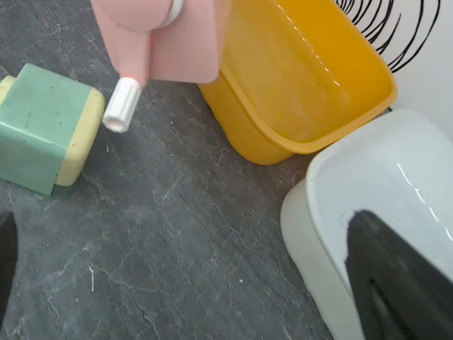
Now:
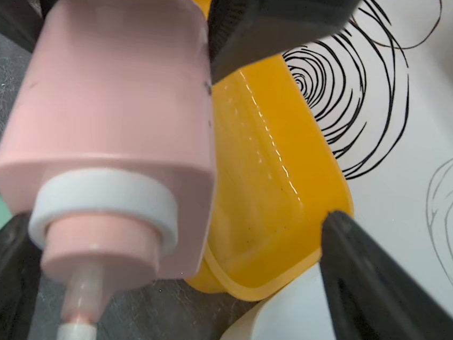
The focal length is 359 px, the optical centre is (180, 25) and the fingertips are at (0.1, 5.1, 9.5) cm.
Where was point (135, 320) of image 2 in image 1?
[206, 190]
